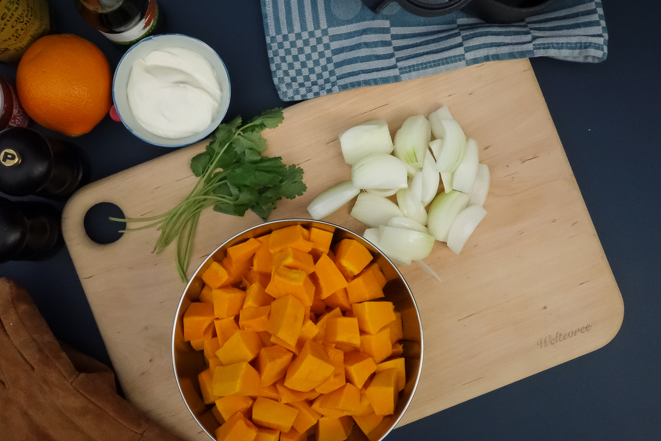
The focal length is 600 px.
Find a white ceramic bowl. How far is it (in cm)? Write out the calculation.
Location: (144, 52)
Edge pixels: (110, 110), (225, 66)
Apparent span = √((225 - 110)² + (110 - 66)²) = 123 px
Actual span ≈ 10.8 cm
Depth = focal length × actual span / apparent span = 600 × 10.8 / 123 = 52.7 cm
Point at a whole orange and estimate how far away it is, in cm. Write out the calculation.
Location: (65, 83)
Edge pixels: (40, 38), (90, 131)
Apparent span = √((90 - 40)² + (131 - 38)²) = 106 px
Actual span ≈ 8.9 cm
Depth = focal length × actual span / apparent span = 600 × 8.9 / 106 = 50.4 cm
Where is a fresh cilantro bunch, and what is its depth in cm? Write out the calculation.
Location: (228, 183)
Edge pixels: (154, 249), (282, 121)
Apparent span = √((282 - 154)² + (249 - 121)²) = 181 px
Actual span ≈ 16.1 cm
Depth = focal length × actual span / apparent span = 600 × 16.1 / 181 = 53.4 cm
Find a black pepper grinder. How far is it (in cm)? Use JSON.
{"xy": [34, 164], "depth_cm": 48.1}
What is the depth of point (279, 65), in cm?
57.6
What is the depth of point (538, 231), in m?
0.558
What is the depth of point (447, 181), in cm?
54.8
